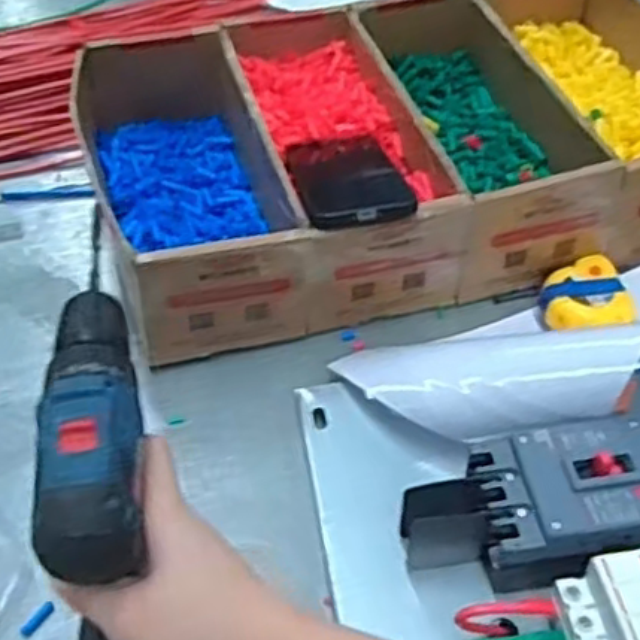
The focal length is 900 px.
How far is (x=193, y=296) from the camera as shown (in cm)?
65.4

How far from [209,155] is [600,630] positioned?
540 mm

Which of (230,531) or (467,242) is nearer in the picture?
(230,531)

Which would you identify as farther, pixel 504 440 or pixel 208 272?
pixel 208 272

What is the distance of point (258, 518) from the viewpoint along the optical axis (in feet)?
2.03

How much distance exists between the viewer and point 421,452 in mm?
635

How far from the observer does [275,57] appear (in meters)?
0.86

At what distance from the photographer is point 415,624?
0.55 m

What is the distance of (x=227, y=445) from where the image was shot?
65.8 centimetres

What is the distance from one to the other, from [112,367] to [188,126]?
486 millimetres

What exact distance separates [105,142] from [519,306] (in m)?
0.41

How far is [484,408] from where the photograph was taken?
0.59m

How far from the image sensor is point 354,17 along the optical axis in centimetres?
85.1

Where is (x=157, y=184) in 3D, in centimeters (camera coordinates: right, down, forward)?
(-14.7, -12.2, 80.7)

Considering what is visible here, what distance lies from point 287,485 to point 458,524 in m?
0.13

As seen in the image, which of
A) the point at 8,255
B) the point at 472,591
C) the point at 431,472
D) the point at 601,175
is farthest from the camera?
the point at 8,255

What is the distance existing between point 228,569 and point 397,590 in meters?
0.19

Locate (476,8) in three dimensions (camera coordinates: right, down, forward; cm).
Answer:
(15.1, -30.3, 88.7)

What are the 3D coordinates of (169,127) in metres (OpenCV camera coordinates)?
(-0.146, -0.186, 0.864)

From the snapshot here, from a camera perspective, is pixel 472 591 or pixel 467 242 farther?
pixel 467 242

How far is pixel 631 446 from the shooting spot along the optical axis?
0.55m

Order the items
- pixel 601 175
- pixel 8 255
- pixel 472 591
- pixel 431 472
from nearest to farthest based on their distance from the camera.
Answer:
pixel 472 591, pixel 431 472, pixel 601 175, pixel 8 255

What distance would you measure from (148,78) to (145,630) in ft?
1.90
